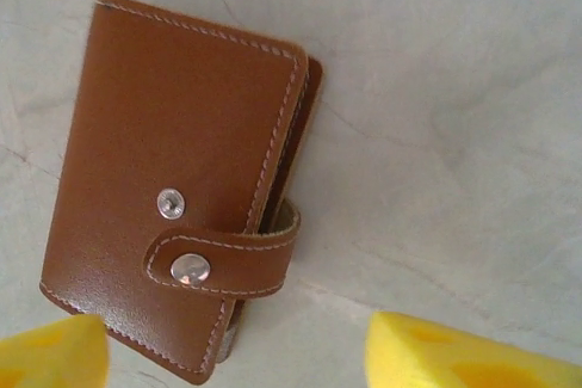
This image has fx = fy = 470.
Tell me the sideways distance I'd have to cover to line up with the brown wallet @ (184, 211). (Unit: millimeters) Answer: 14 to the left
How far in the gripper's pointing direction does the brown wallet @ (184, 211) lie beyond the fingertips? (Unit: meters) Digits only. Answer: 0.047
